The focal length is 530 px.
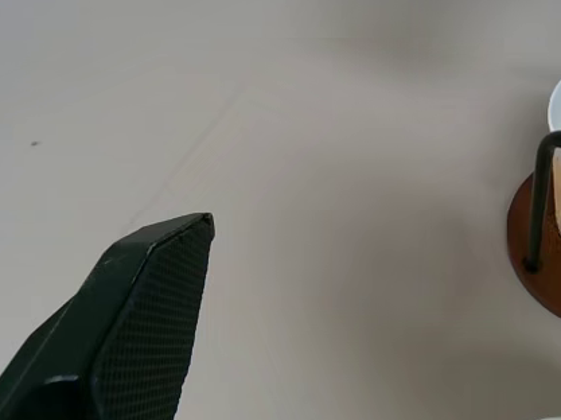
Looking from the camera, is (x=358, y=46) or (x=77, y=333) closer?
(x=77, y=333)

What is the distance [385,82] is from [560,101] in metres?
0.168

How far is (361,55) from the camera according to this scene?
392mm

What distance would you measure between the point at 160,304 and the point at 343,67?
0.342 metres

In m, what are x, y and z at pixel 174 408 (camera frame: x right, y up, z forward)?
(-0.016, -0.031, 0.084)

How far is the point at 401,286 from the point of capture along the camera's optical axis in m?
0.295

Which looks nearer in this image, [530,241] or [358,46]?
[530,241]

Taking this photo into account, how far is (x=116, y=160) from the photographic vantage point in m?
0.429

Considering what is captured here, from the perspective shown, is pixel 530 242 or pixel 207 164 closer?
pixel 530 242

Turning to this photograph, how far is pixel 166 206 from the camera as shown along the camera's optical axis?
387mm

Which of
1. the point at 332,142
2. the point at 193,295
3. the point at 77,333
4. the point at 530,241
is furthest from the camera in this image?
the point at 332,142

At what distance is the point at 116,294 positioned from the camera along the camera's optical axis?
0.230 ft

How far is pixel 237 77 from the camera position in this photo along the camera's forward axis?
428 millimetres

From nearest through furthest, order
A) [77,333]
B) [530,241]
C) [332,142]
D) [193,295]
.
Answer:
[77,333], [193,295], [530,241], [332,142]

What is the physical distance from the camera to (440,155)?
326 mm

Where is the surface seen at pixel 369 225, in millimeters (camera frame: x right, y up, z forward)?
(54, -9, 320)

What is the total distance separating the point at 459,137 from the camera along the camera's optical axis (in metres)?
0.327

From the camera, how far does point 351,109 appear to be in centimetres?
37.0

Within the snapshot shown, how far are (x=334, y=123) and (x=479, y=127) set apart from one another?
0.325 ft

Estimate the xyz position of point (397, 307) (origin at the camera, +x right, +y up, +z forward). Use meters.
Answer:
(0.064, -0.054, 0.289)

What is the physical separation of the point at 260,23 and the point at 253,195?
175 mm
